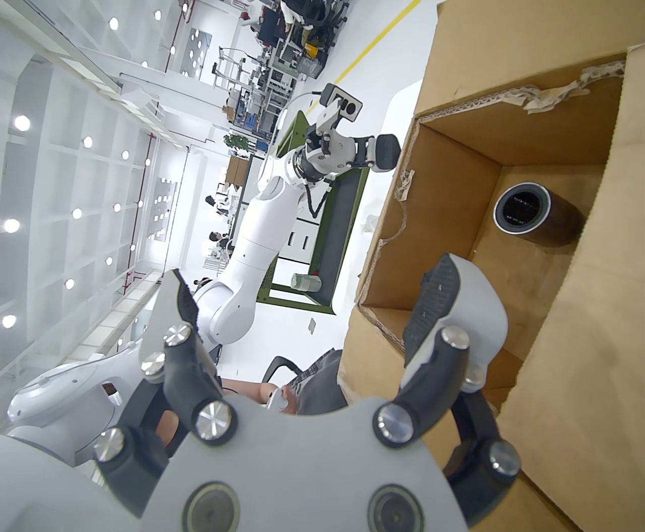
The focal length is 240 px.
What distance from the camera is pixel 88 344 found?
4.629 m

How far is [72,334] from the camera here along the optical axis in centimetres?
462.9

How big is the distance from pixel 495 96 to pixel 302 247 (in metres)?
1.814

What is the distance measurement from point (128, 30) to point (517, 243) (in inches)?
285.77

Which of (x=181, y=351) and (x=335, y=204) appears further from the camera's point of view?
(x=335, y=204)

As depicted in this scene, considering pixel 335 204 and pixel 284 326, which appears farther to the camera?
pixel 284 326

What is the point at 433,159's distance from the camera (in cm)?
27.3

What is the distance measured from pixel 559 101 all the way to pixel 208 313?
0.456 metres

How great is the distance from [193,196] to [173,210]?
28.23 inches

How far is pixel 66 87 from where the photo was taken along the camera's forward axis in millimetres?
3794

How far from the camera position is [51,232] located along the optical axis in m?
4.104

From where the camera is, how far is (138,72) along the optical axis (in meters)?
4.729

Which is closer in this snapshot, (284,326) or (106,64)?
(284,326)

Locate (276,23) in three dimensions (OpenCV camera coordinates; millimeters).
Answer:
(-596, -4002, 3921)

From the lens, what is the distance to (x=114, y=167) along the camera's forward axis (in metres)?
5.380

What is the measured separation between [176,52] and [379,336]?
8.135 meters

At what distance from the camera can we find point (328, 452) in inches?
1.97

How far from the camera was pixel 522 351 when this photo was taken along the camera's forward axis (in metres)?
0.248

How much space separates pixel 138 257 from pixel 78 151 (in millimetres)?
2835

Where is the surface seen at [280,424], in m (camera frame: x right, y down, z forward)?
(-0.007, 0.040, 0.055)

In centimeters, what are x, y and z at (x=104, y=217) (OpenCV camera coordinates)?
(-473.2, -86.0, 534.3)

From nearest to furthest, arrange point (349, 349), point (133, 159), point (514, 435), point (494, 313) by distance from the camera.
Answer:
point (494, 313) < point (514, 435) < point (349, 349) < point (133, 159)

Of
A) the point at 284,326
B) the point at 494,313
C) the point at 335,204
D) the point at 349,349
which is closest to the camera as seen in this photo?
the point at 494,313
